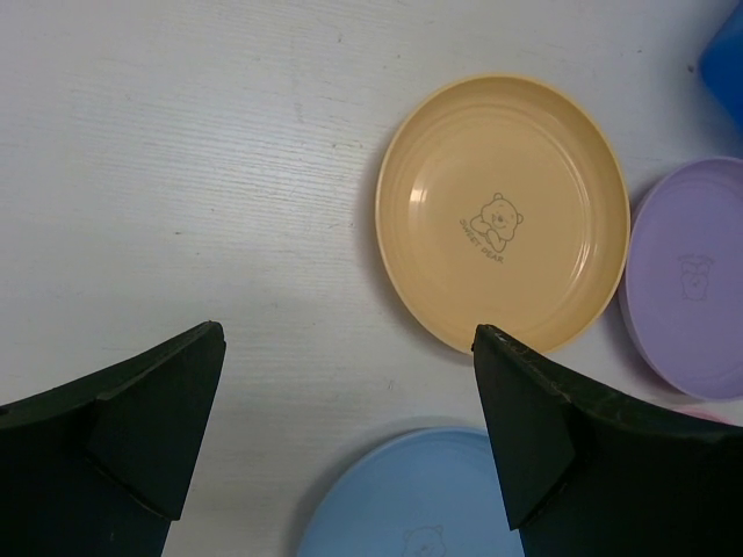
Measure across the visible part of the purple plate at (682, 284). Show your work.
Actual size ≈ 18.2 cm
Edges: (681, 168), (681, 390)
Size in the image = 390 - 168 = 222 px
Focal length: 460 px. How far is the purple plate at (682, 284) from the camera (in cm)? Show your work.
Distance = focal length · actual size / size in the image = 460 · 18.2 / 222 = 37.7 cm
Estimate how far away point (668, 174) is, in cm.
36.2
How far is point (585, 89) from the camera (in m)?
0.36
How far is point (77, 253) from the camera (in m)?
0.27
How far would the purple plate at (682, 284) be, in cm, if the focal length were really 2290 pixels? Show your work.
Distance = focal length · actual size / size in the image = 2290 · 18.2 / 222 = 187.7 cm
